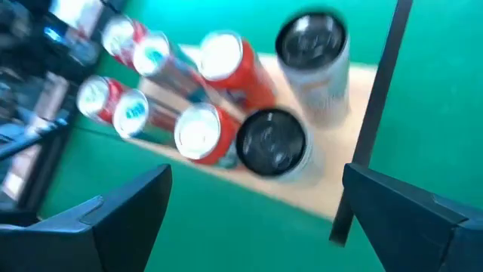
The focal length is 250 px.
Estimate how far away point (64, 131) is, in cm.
61.1
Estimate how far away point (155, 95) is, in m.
0.451
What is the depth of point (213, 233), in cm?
39.9
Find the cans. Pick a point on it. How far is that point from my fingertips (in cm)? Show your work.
Where the fingertips would meet: pixel (265, 178), depth ~ 10.9 cm
Cans: pixel (272, 143), depth ~ 17.5 cm
Ahead = object depth - fingertip depth = 17.5 - 10.9 = 6.6 cm
Right of the fingertips ~ 1.2 cm
Down from the fingertips ~ -1.3 cm
Distance = sqrt(ahead**2 + right**2 + down**2) = sqrt(6.6**2 + 1.2**2 + (-1.3)**2) = 6.8 cm
